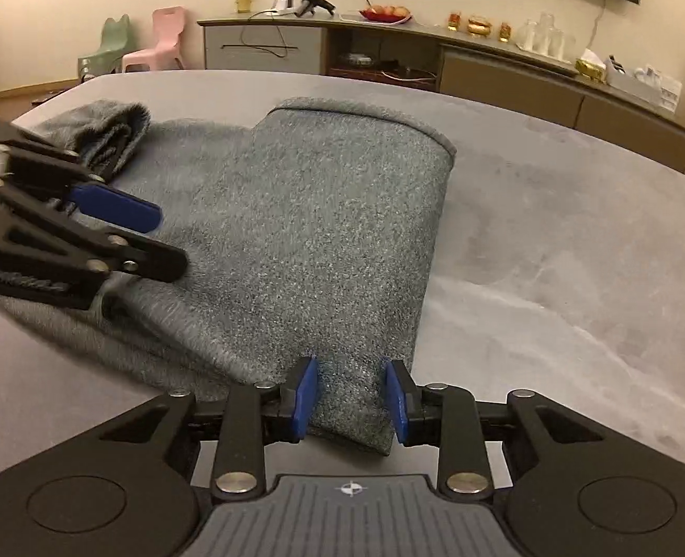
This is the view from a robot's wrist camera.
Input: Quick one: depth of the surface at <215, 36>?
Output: About 148.0cm
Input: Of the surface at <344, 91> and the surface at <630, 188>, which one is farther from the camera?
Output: The surface at <344, 91>
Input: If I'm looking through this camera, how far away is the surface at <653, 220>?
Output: About 33.6cm
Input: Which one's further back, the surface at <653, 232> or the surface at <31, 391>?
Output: The surface at <653, 232>
